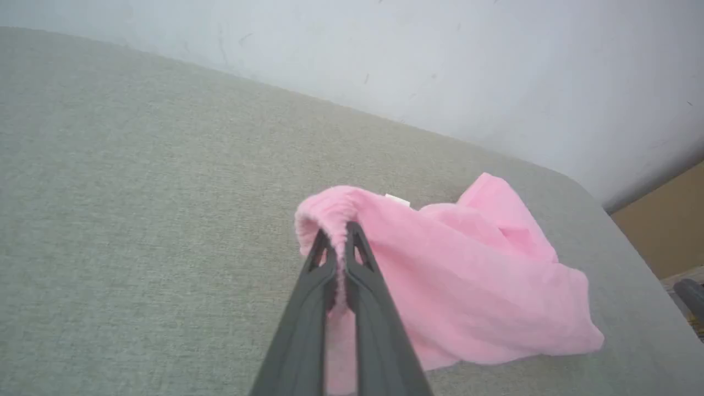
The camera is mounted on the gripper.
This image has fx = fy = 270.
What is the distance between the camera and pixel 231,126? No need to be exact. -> roughly 28 centimeters
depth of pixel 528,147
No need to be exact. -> roughly 71 centimeters
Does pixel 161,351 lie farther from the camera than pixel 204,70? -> no
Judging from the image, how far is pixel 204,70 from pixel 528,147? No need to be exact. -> roughly 75 centimeters
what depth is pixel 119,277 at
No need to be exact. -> roughly 16 centimeters
